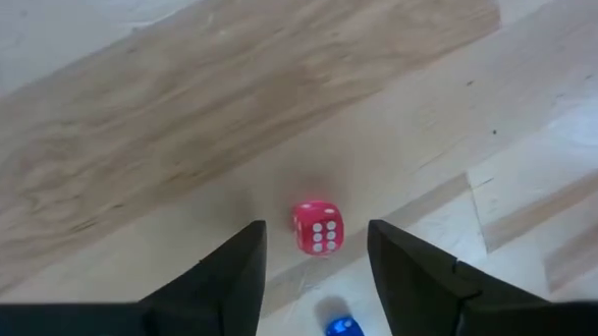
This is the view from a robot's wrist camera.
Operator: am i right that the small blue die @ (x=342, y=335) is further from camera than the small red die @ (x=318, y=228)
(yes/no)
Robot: Yes
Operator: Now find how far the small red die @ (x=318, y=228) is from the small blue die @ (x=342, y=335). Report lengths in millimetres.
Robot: Approx. 52 millimetres
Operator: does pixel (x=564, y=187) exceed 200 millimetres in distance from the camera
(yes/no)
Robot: No
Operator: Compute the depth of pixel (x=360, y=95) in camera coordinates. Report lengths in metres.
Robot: Approx. 0.107 metres
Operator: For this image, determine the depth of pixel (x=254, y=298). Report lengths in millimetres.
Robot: Approx. 83 millimetres
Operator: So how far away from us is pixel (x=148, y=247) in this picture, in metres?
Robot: Approx. 0.105 metres
